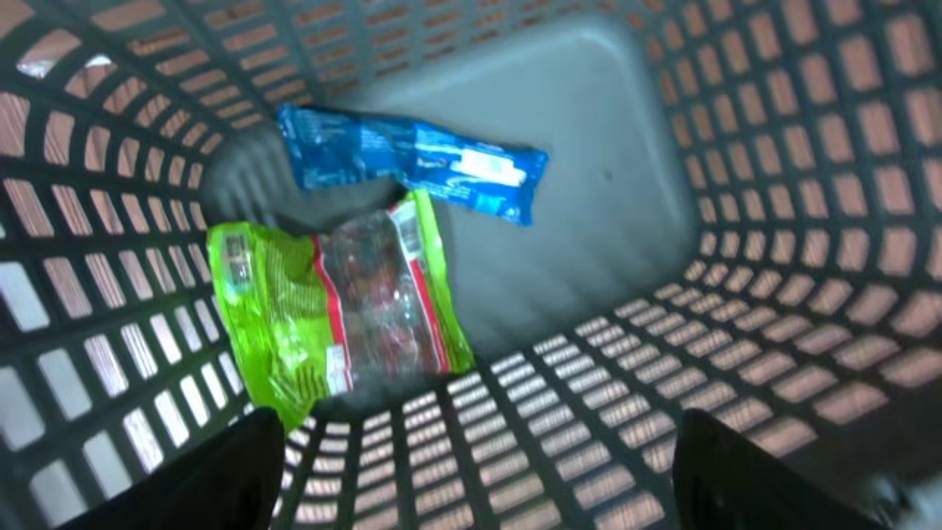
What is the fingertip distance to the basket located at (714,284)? 31.7 cm
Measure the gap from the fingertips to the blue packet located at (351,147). 27.2 cm
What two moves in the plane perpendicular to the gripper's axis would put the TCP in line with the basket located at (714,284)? 18.0 cm right and 9.6 cm down
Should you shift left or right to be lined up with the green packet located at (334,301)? Left
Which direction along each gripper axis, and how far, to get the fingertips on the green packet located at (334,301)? 9.3 cm left, 9.1 cm down and 20.9 cm forward
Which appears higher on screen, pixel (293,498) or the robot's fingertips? The robot's fingertips
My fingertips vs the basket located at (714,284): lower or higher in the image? Lower
